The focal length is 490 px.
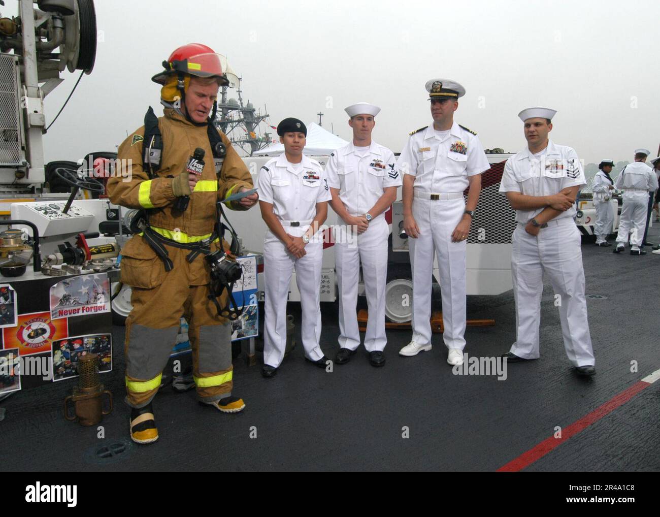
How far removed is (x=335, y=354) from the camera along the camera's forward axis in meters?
4.38

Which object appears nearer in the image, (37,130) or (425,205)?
(425,205)

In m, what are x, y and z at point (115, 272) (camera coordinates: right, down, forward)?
(-1.54, 0.10, 3.51)

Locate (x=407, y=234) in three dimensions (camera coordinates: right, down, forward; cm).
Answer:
(68, -21, 428)

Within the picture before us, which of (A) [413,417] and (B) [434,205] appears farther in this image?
(B) [434,205]

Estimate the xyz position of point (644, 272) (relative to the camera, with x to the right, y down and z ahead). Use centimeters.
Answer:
(522, 23, 811)

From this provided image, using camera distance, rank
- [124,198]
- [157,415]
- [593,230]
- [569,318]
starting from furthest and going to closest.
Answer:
1. [593,230]
2. [569,318]
3. [157,415]
4. [124,198]

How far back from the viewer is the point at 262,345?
445 cm

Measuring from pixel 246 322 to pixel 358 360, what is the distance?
3.26 ft

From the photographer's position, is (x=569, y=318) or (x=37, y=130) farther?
(x=37, y=130)

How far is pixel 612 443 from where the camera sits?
277 centimetres

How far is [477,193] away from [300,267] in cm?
159

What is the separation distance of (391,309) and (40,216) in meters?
3.35

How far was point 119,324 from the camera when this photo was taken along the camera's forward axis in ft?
17.1

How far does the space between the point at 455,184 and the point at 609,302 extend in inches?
135

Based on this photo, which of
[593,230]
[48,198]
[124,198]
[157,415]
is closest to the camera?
[124,198]

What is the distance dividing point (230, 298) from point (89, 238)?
7.75ft

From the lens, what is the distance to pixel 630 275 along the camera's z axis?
7.89m

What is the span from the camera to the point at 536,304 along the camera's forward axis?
3.99 meters

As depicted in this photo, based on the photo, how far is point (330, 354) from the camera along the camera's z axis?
4391 millimetres

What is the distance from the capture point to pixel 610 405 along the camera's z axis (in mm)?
3268

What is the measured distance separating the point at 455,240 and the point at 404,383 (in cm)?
122
